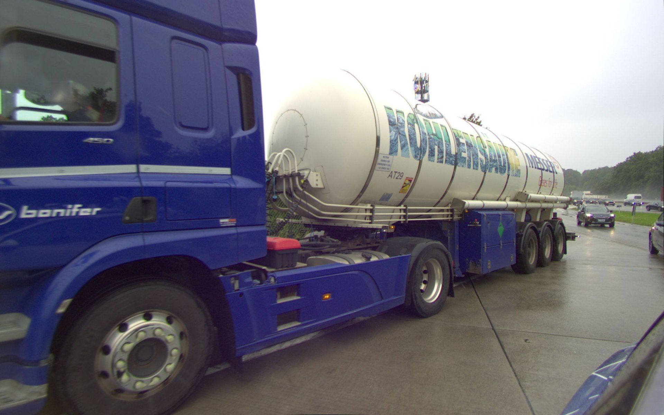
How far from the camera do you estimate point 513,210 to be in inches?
340

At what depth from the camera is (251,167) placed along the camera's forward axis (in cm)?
290

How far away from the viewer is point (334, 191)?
4.40 m

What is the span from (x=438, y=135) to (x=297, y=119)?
87.9 inches

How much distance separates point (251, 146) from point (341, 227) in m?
2.22

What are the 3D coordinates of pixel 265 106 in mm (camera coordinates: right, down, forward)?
(-541, -807, 2969)

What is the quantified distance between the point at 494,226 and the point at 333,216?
3.65 meters

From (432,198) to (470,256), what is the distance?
4.88 ft

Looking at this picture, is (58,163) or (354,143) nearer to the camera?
(58,163)

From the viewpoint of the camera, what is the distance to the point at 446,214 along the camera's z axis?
20.5 ft

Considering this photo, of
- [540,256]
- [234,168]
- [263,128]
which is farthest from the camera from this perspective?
[540,256]

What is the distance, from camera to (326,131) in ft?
14.0

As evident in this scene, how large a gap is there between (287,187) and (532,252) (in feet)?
21.6

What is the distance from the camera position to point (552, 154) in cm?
1046

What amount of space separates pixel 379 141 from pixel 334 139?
0.55 meters

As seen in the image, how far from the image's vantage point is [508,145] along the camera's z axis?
749 cm

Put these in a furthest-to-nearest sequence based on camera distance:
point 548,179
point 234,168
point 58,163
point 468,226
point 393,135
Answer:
point 548,179 > point 468,226 > point 393,135 > point 234,168 > point 58,163

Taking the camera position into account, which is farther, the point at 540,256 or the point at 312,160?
the point at 540,256

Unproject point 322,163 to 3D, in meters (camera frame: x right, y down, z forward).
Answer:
(-0.06, -0.49, 4.32)

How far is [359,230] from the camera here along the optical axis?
503cm

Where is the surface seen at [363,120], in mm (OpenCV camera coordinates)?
(440, -974, 4176)

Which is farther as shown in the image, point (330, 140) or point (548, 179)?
point (548, 179)

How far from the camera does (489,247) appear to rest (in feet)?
20.8
